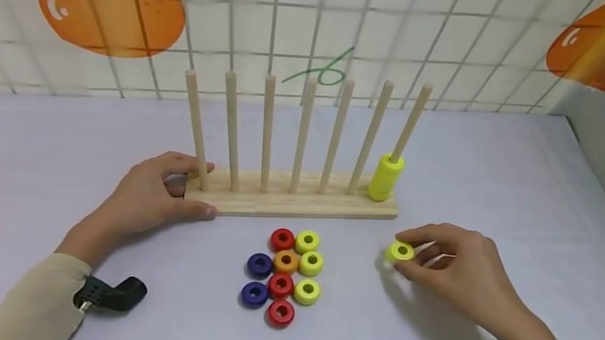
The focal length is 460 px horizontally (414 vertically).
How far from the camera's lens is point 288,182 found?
22.40 inches

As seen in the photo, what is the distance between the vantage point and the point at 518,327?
0.40 meters

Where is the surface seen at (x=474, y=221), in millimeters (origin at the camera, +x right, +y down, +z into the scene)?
(225, 75, 607)

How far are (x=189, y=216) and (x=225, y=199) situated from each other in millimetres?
50

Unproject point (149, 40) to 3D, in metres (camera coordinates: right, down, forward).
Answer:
(-0.189, -0.177, 0.556)

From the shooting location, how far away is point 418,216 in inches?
24.02

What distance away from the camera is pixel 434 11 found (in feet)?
1.78

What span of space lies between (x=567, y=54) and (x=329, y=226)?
40.7cm

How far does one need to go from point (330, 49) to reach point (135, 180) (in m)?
0.30

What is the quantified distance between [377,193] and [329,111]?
0.649ft

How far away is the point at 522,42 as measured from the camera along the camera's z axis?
1.950ft

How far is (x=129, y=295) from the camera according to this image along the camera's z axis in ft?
1.47

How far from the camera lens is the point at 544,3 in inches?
21.04

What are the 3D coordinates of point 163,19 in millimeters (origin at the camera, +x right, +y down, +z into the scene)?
(-165, -198, 530)

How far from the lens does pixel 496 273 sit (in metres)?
0.43

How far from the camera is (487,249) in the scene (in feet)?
1.42

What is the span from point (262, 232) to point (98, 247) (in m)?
0.18
